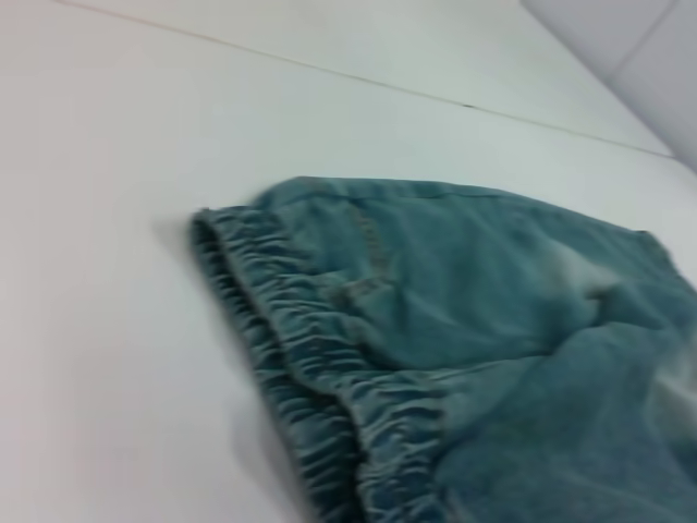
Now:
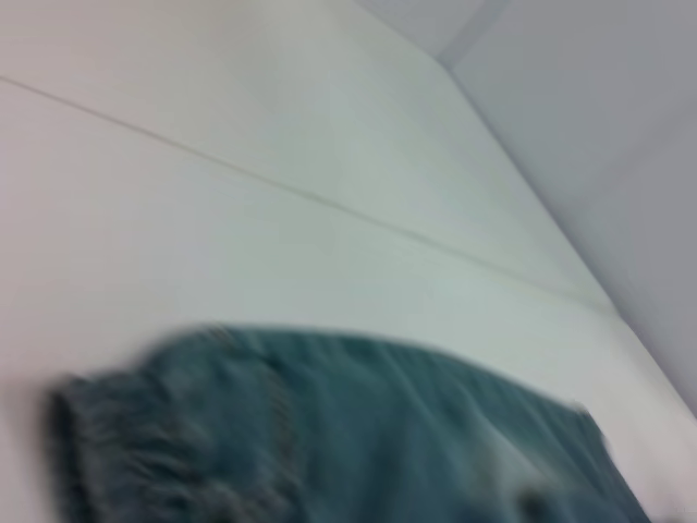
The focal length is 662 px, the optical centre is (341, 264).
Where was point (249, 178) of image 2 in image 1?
[303, 66]
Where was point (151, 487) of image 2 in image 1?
[285, 277]
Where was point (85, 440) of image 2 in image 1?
[229, 250]
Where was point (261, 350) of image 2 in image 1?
[347, 194]
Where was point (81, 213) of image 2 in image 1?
[178, 103]
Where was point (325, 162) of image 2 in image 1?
[365, 48]
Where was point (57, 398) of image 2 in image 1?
[198, 223]
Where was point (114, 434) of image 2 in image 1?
[249, 245]
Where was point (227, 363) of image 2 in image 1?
[319, 201]
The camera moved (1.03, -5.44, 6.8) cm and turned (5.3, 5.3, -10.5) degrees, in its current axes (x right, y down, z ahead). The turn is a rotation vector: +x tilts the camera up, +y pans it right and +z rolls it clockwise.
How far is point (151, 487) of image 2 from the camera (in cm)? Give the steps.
Same point in image 1: (285, 277)
Lens distortion: small
Corrected for the turn = (285, 277) rotated by (-5.3, -5.3, 10.5) degrees = (215, 322)
Parallax in y = 322 - 487 = -165 px
Pixels from centre = 322 - 264 = 58 px
Depth = (focal length * move down - pixels from centre * move ahead) / parallax = (662 * (-5.44) - 58 * 6.8) / (-165) = (-3601.28 - 394.4) / (-165) = -3995.68 / (-165) = 24.2 cm
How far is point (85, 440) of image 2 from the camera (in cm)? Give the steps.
Same point in image 1: (229, 250)
Lens distortion: small
Corrected for the turn = (229, 250) rotated by (-5.3, -5.3, 10.5) degrees = (164, 285)
Parallax in y = 285 - 440 = -155 px
Pixels from centre = 285 - 264 = 21 px
Depth = (focal length * move down - pixels from centre * move ahead) / parallax = (662 * (-5.44) - 21 * 6.8) / (-155) = (-3601.28 - 142.8) / (-155) = -3744.08 / (-155) = 24.2 cm
